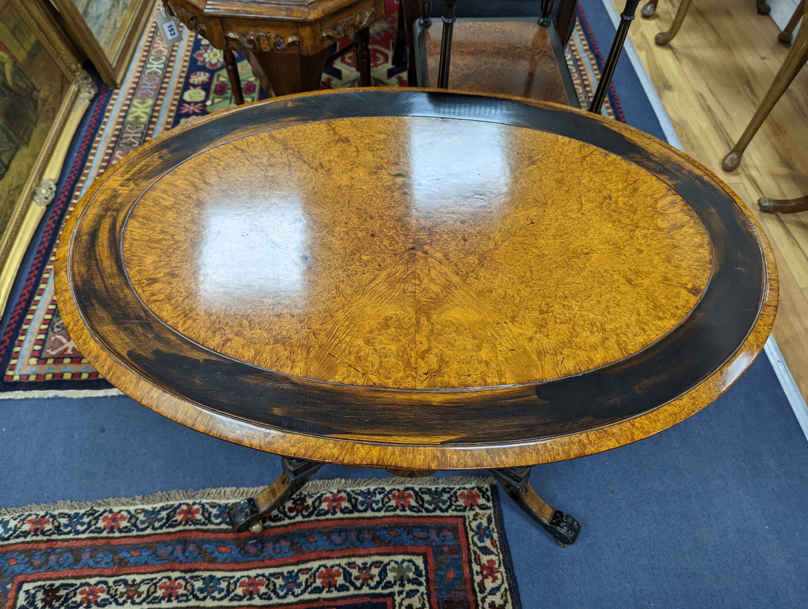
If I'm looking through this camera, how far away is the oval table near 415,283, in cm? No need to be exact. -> 105 centimetres.
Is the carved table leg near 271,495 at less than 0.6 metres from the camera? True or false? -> False.
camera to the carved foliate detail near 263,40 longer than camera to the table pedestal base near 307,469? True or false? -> True.
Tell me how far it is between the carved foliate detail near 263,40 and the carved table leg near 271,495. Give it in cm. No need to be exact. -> 101 centimetres.
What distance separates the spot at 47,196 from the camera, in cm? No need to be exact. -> 183 centimetres.
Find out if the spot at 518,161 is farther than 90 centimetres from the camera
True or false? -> True.
